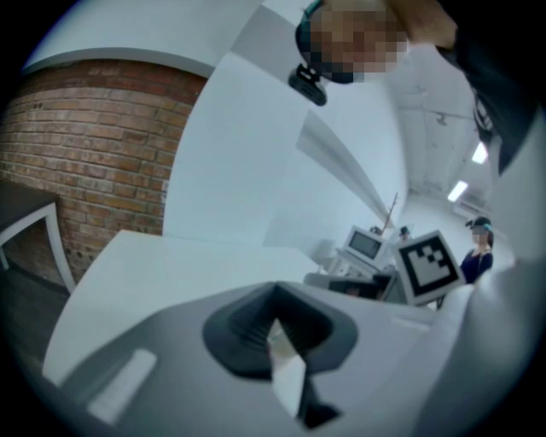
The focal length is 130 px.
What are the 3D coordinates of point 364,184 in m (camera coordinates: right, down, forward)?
(0.992, -0.369, 1.218)

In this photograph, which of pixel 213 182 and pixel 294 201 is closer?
pixel 213 182

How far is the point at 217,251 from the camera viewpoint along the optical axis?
16.95 inches

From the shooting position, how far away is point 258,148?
431mm

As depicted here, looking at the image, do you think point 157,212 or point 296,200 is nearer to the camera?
point 157,212

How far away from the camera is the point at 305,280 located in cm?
17.7

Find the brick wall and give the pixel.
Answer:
(78, 163)

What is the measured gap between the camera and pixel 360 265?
847 mm

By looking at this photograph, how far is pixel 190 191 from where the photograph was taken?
371 millimetres

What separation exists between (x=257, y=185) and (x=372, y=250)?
99.2 centimetres

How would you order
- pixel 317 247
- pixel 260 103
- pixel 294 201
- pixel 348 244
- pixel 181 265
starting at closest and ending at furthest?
pixel 181 265
pixel 260 103
pixel 294 201
pixel 348 244
pixel 317 247

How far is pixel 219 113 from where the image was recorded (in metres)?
0.32

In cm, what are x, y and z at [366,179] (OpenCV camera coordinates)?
(89.6, -37.7, 106.7)

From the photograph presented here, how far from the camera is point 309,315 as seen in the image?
0.07m

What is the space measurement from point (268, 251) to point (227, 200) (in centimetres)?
28.2

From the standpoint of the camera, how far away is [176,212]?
36.8 cm

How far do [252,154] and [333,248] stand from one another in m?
1.36

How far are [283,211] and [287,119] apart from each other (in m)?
0.51
